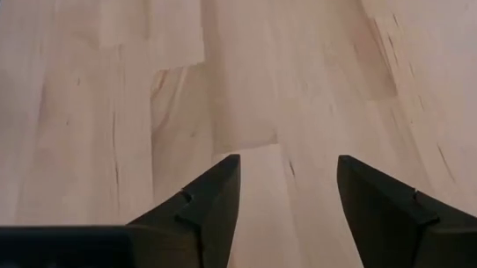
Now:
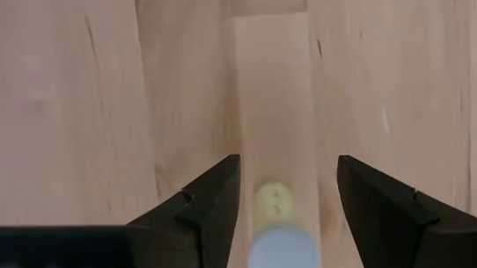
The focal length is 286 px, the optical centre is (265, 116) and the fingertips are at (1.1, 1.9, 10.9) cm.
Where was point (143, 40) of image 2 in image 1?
[155, 176]
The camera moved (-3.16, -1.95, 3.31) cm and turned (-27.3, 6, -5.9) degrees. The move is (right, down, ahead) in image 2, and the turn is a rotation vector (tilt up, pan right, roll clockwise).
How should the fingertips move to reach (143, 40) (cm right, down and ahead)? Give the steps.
Match in image 1: (155, 176)
Lens distortion: small
Corrected for the turn = (155, 176) rotated by (27.3, -6, 5.9) degrees = (117, 22)
Disparity in x = 117 - 143 = -26 px
Pixels from centre = 117 - 265 = -148 px
Depth = (focal length * move right - pixels from centre * move ahead) / disparity = (286 * (-3.16) - (-148) * 3.31) / (-26) = (-903.76 - (-489.88)) / (-26) = -413.88 / (-26) = 15.9 cm
Right of the camera = (x - centre x) * depth / focal length = (143 - 265) * 15.9 / 286 = -6.8 cm
Down from the camera = (y - centre y) * depth / focal length = (40 - 116) * 15.9 / 286 = -4.2 cm
Offset = (right, down, depth) - fingertips = (-6.8, -4.2, 15.9) - (1.1, 1.9, 10.9) = (-7.9, -6.1, 5.0) cm
If I closed now, would that point be between the fingertips? no
